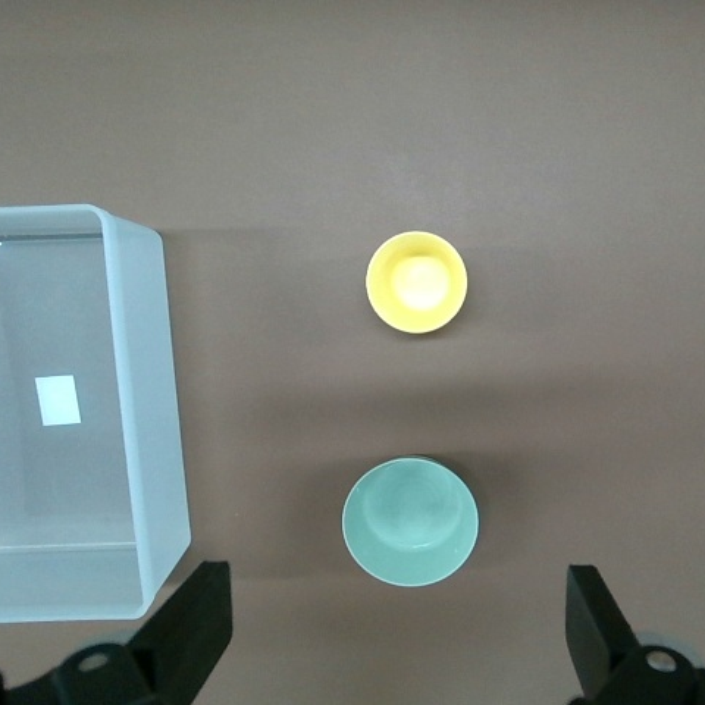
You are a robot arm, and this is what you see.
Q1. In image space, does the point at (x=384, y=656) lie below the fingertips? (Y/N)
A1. Y

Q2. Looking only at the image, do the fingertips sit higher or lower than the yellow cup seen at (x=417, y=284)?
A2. lower

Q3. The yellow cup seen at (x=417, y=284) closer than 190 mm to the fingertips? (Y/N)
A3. N

